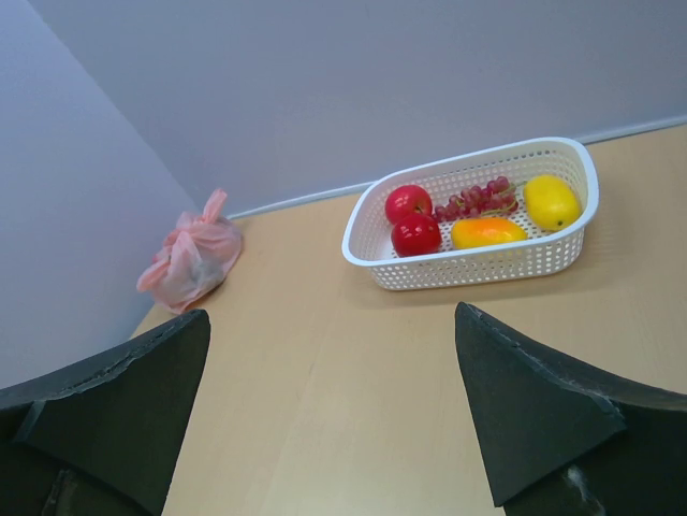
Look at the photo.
A string stretched from the spot at [638, 56] to the spot at [537, 256] would measure 38.9 centimetres.
In camera coordinates, the spot at [537, 256] has a depth of 51.4 centimetres.
The camera's distance to the spot at [638, 56] comes out to 63.1 centimetres.
Measured from the camera, the farther of the spot at [522, 166] and the spot at [276, 71] is the spot at [276, 71].
